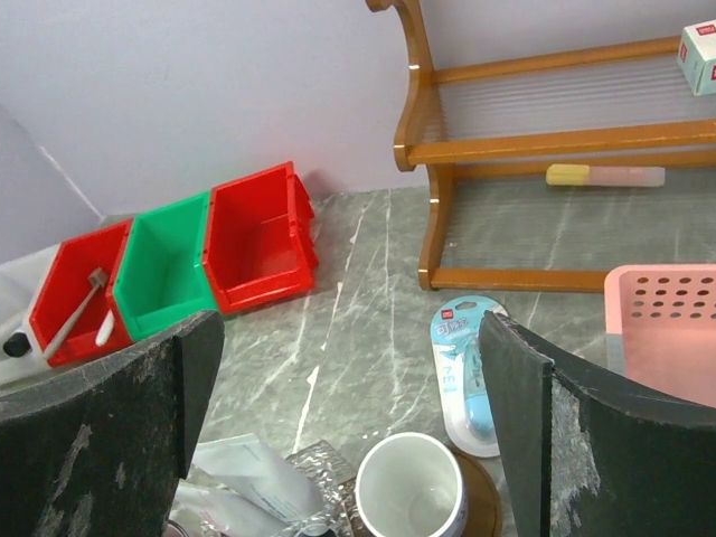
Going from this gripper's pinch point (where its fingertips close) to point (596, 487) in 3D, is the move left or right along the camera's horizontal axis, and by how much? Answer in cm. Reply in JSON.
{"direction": "right", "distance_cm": 3.9}

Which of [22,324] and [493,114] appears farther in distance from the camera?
[22,324]

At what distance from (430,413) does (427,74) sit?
13.25 inches

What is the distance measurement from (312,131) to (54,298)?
40.5cm

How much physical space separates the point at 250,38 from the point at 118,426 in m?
0.551

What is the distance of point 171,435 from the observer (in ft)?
0.372

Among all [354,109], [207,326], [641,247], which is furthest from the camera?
[354,109]

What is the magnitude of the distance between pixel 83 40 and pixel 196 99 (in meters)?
0.151

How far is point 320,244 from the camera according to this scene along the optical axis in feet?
2.105

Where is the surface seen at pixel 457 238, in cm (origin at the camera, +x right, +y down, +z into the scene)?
(11.6, -3.5, 56.9)

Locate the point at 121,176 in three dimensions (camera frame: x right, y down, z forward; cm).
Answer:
(-38.8, -15.1, 79.9)

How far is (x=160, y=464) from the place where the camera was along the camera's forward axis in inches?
4.22

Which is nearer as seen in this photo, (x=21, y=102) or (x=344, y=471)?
(x=344, y=471)

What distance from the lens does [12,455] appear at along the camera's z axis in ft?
0.209

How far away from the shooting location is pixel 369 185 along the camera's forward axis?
0.676m

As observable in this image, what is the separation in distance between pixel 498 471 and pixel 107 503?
371 mm

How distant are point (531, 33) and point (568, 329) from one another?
29.0 centimetres

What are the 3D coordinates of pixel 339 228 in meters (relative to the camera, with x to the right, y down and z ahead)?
(-0.024, -0.053, 0.649)

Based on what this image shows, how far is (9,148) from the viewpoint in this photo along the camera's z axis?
0.749m

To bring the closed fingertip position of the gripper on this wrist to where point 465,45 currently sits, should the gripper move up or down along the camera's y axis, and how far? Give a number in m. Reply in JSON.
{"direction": "up", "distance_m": 0.247}

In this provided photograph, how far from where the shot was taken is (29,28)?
24.15 inches

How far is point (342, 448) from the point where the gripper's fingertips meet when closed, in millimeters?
340

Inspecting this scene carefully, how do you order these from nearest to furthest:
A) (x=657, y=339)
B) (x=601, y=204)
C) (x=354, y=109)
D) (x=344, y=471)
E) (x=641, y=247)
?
(x=344, y=471) < (x=657, y=339) < (x=641, y=247) < (x=601, y=204) < (x=354, y=109)

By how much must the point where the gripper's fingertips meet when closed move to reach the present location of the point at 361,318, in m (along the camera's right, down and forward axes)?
(0.007, 0.037, 0.394)

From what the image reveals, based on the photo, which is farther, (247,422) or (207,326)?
(247,422)

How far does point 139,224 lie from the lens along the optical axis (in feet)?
2.183

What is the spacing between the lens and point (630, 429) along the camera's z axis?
6.4 cm
